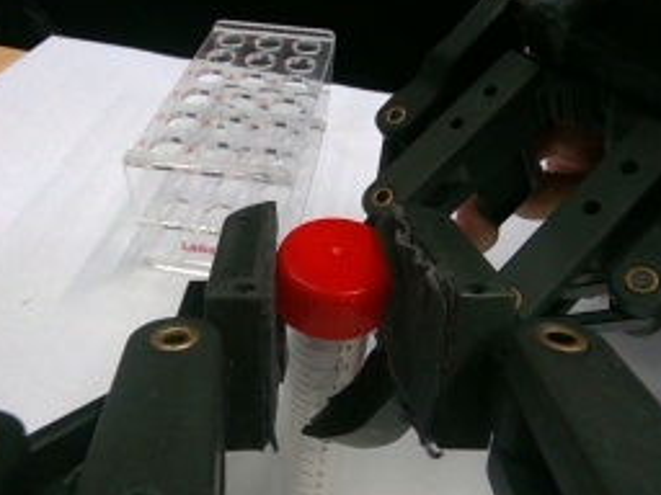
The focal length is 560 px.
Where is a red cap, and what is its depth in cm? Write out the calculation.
Position in the image: (331, 264)
Opposite edges: (333, 220), (333, 339)
Size in the image = 339 − 220 = 119 px
Actual size ≈ 2.1 cm
Distance from the camera = focal length × actual size / size in the image = 560 × 2.1 / 119 = 9.9 cm
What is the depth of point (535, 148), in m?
0.15
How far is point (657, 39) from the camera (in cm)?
11.2
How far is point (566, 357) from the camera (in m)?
0.07
